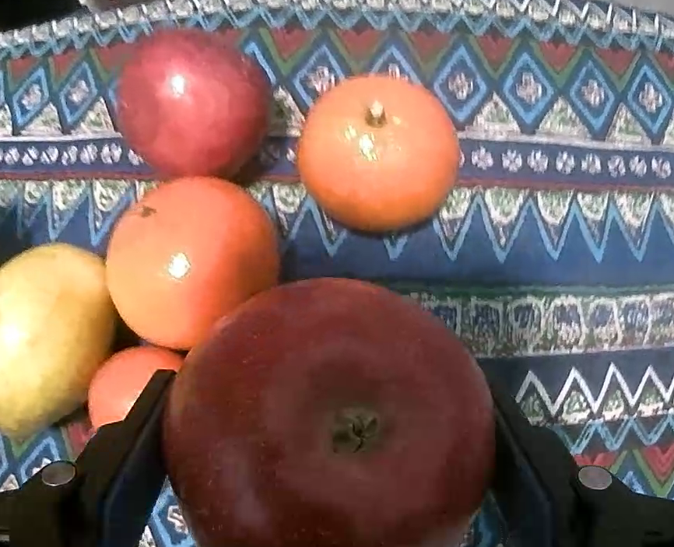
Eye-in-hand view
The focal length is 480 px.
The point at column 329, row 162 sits 172 mm from the camera.
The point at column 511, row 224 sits 204 mm from the camera.
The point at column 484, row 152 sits 214 mm from the camera.
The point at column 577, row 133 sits 212 mm from the camera.
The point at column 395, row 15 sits 225 mm from the camera.
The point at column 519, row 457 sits 80 mm from the camera.
